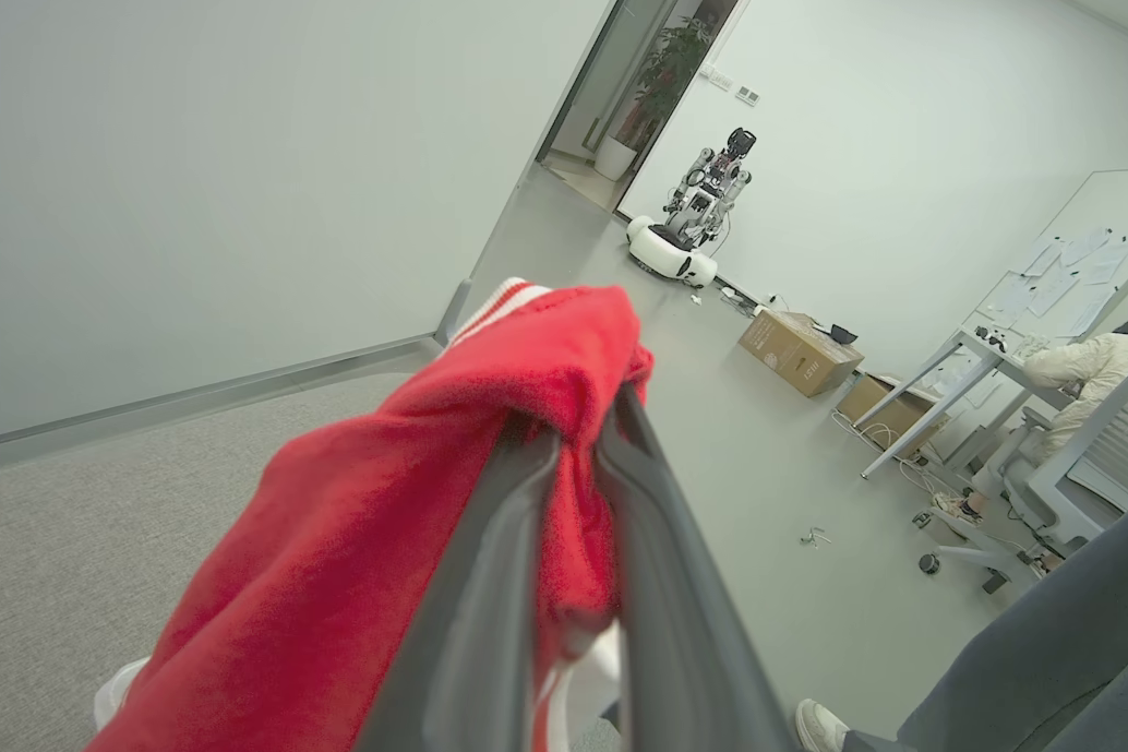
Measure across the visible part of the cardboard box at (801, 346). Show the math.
Actual span: about 31.3 cm
Endpoints: (781, 376), (814, 330)
Apparent span = sqrt((814 - 781)^2 + (376 - 330)^2) = 57 px
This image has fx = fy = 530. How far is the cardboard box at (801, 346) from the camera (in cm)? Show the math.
Depth = focal length * actual span / apparent span = 530 * 31.3 / 57 = 291.0 cm
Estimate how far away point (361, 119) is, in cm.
75.1
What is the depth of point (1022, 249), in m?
2.985
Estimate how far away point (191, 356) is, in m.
0.788
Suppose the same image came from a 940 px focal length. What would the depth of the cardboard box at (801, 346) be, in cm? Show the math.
Depth = focal length * actual span / apparent span = 940 * 31.3 / 57 = 516.2 cm
